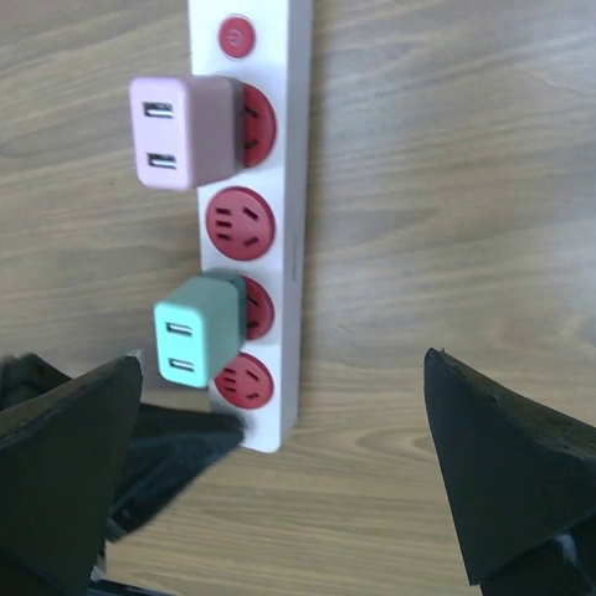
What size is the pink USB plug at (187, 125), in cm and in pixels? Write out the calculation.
Physical size ≈ 3.8 cm
Endpoints: (185, 78), (190, 188)
Size in the image = √((190 − 185)² + (188 − 78)²) = 110 px
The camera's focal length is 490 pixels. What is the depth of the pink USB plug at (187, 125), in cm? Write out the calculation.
Depth = focal length × physical size ÷ size in the image = 490 × 3.8 ÷ 110 = 16.9 cm
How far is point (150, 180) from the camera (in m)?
0.19
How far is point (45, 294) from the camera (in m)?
0.34
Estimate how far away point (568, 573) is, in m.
0.07
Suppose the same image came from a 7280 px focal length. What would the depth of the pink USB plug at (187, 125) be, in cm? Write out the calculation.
Depth = focal length × physical size ÷ size in the image = 7280 × 3.8 ÷ 110 = 251.5 cm
